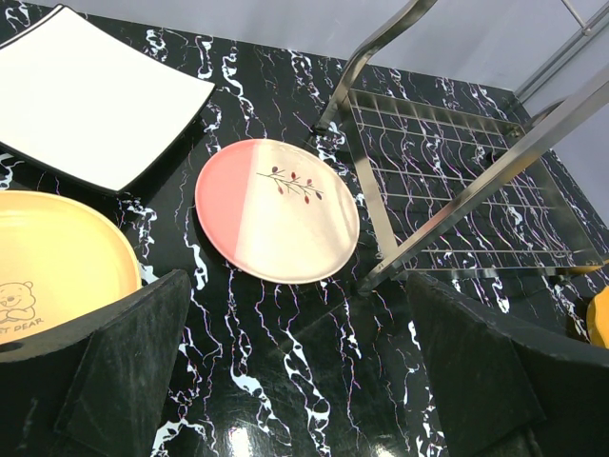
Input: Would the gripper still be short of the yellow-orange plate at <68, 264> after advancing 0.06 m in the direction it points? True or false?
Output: true
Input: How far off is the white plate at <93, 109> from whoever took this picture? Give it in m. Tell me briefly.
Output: Close to 0.414 m.
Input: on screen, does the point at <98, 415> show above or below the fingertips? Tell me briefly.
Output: The point at <98, 415> appears below the fingertips in the photo.
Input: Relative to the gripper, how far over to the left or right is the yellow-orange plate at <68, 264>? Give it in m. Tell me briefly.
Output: Something like 0.216 m to the left.
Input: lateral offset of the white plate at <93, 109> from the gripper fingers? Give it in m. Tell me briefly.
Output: Estimate: 0.239 m to the left.
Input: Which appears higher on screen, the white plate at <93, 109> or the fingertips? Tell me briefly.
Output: The white plate at <93, 109> is higher in the image.
